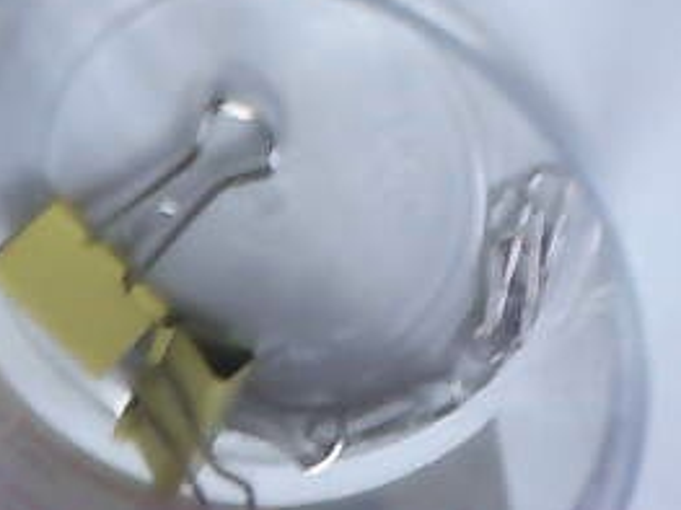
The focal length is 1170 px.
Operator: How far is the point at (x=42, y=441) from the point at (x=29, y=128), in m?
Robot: 0.055 m
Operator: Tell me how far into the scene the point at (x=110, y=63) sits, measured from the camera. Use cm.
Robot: 18.6 cm
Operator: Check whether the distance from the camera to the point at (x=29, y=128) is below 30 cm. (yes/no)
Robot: Yes
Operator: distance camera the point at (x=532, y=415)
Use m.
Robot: 0.205 m
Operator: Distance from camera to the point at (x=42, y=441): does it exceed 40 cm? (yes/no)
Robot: No
